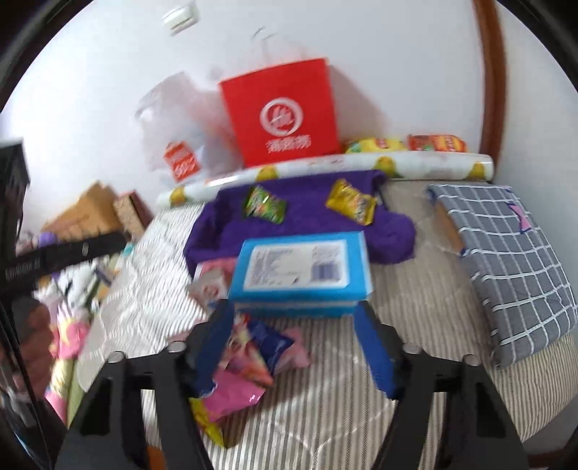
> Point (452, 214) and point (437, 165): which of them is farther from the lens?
point (437, 165)
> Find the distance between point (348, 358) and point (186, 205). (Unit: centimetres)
51.9 centimetres
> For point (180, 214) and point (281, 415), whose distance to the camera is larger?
point (180, 214)
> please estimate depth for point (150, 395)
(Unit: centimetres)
20.8 centimetres
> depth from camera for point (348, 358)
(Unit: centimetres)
21.8 centimetres
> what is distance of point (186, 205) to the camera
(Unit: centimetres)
53.3 centimetres
